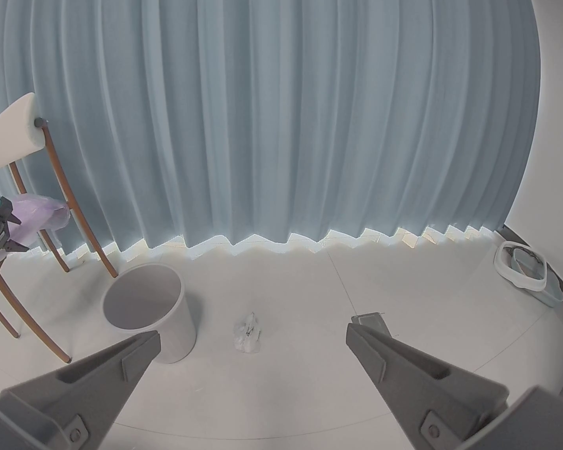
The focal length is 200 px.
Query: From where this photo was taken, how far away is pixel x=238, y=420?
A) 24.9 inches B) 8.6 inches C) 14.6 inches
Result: C)
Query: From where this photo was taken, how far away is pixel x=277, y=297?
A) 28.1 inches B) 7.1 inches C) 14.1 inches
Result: A)
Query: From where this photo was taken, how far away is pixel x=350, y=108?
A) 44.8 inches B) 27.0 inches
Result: B)
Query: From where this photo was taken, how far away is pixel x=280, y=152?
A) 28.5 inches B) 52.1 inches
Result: A)
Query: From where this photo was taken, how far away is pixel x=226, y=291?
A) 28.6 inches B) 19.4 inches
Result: A)
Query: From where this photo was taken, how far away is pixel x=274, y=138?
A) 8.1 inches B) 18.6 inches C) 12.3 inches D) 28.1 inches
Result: D)
